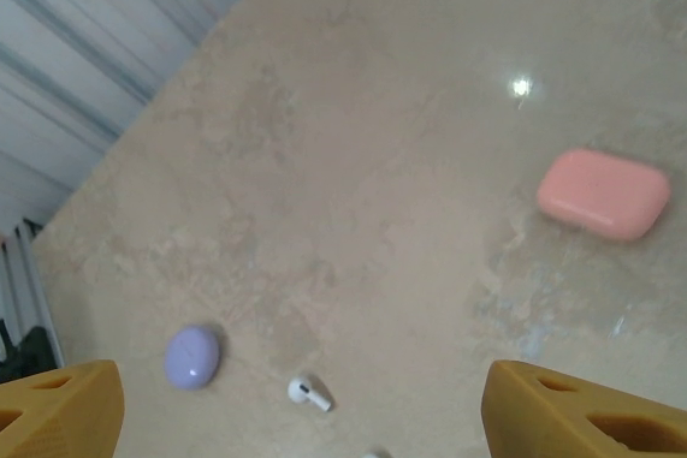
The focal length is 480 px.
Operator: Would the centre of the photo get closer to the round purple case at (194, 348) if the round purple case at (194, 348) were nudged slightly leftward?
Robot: No
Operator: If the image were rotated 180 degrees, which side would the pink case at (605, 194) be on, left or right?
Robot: Left
